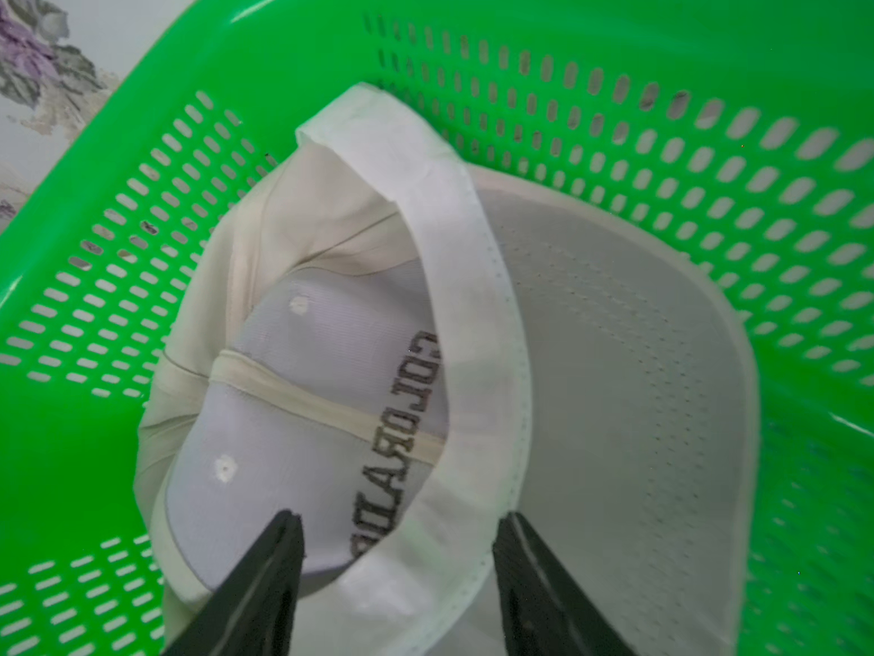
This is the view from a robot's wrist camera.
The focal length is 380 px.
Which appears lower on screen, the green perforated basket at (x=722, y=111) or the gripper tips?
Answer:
the gripper tips
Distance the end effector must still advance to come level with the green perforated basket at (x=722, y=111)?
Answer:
approx. 4.4 centimetres
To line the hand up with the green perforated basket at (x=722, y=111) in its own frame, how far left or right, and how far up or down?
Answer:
right: 8.2 centimetres; up: 8.8 centimetres
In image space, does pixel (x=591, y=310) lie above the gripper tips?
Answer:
yes
